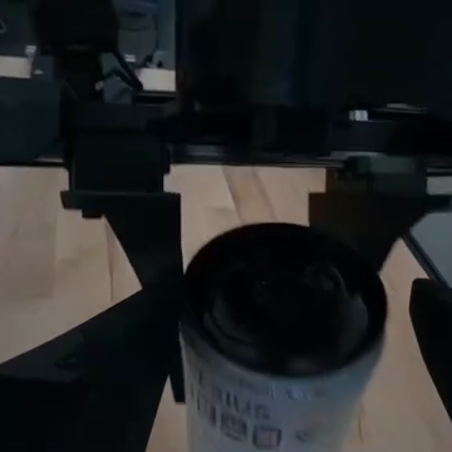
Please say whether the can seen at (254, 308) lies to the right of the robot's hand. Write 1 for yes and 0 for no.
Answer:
0
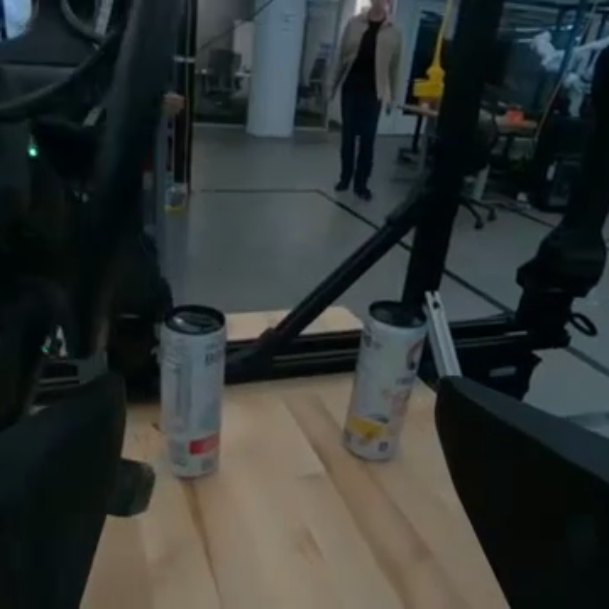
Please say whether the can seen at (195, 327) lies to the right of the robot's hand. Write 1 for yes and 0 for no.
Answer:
0
